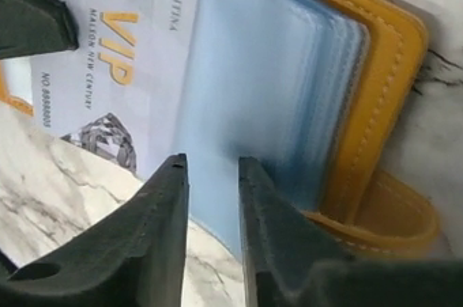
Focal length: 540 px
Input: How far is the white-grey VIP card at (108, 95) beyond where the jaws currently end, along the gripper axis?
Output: 3.2 cm.
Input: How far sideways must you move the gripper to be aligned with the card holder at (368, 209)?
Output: 3.9 cm right.
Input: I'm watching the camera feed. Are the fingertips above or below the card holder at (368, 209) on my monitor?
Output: Above.
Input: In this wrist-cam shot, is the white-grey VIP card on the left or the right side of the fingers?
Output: Left.
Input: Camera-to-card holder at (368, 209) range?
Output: 13.2 cm.
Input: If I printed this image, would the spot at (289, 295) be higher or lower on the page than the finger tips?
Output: Lower.
